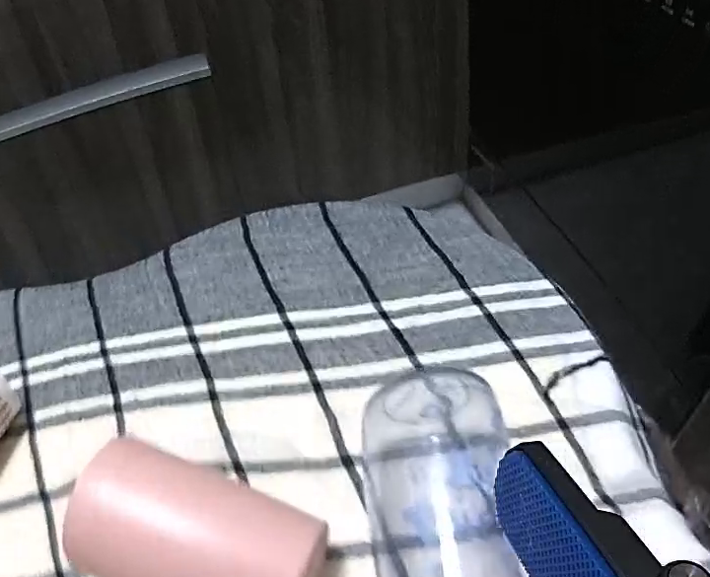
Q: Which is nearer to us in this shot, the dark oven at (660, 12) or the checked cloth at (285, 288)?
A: the checked cloth
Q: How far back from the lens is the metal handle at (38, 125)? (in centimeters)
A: 77.3 cm
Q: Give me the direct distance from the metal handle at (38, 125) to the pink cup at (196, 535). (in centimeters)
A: 74.9 cm
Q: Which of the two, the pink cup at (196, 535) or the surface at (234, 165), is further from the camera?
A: the surface at (234, 165)
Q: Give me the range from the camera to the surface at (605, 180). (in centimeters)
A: 69.8 cm
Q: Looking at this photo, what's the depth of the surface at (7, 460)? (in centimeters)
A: 32.2 cm
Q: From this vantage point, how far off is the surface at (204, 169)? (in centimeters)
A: 93.3 cm
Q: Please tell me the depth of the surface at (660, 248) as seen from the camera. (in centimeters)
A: 63.3 cm
